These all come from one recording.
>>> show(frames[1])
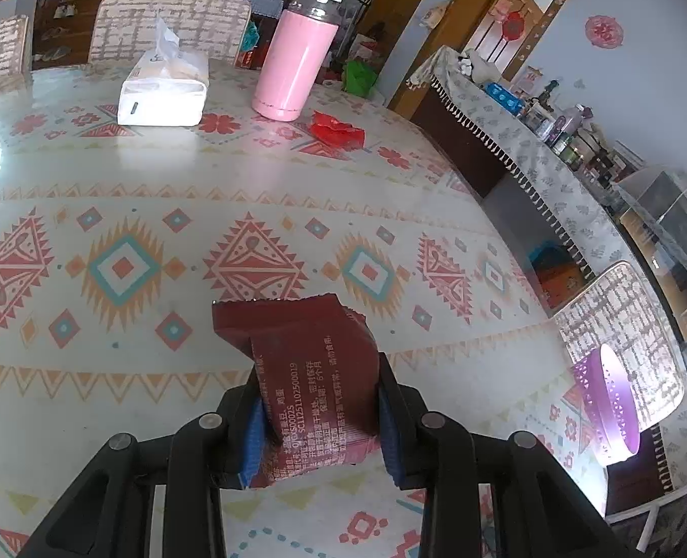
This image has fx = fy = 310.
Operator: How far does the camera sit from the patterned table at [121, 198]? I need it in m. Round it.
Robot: Looks like 0.19 m.
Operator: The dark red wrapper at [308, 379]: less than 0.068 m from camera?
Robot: no
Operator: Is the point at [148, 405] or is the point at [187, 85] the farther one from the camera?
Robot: The point at [187, 85] is further away.
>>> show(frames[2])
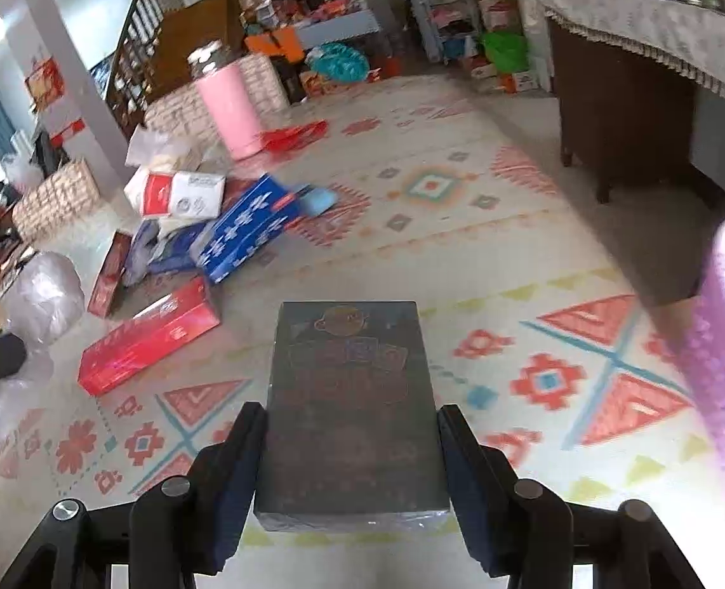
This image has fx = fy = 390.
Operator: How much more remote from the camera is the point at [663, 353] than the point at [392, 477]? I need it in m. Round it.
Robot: 0.06 m more distance.
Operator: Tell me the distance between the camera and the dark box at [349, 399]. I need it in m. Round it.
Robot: It's about 0.11 m away.
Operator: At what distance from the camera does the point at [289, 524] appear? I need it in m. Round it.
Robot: The point at [289, 524] sits about 0.10 m away.
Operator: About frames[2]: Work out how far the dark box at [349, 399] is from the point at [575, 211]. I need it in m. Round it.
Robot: About 0.24 m apart.
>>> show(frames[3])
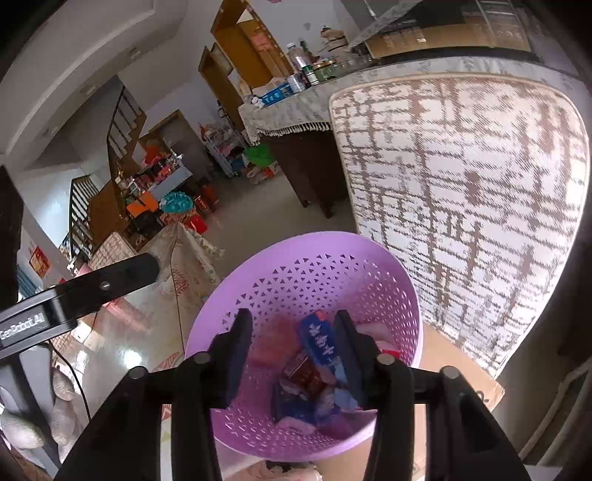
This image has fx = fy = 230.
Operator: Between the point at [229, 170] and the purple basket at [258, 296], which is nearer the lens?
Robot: Pretty sure it's the purple basket at [258, 296].
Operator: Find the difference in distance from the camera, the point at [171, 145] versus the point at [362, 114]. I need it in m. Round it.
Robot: About 3.69 m further away.
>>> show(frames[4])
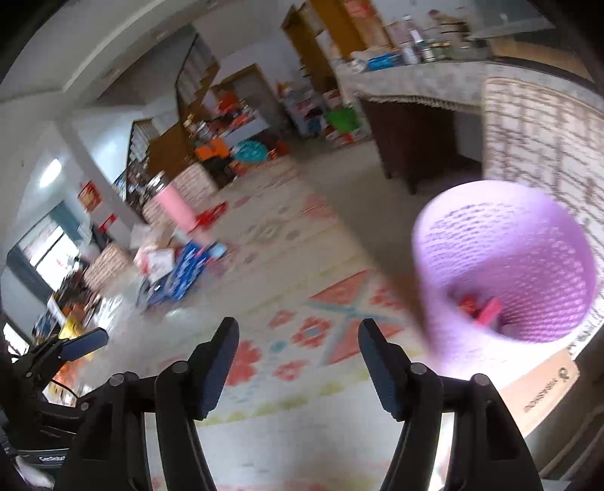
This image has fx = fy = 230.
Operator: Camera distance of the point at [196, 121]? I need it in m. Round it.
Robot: Around 2.57 m.
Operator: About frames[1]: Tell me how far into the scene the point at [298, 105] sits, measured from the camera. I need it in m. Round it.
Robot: Its depth is about 0.35 m.
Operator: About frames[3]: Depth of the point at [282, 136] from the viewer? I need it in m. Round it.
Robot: Somewhere near 1.27 m.
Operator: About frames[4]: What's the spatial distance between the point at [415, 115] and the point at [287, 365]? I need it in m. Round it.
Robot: Straight line: 1.54 m.
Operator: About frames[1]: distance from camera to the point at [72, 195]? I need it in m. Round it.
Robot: Maybe 0.17 m.
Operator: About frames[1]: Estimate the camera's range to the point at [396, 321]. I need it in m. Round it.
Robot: Looks like 0.24 m.
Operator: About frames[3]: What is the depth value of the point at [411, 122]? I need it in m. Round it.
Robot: Estimated at 0.23 m.
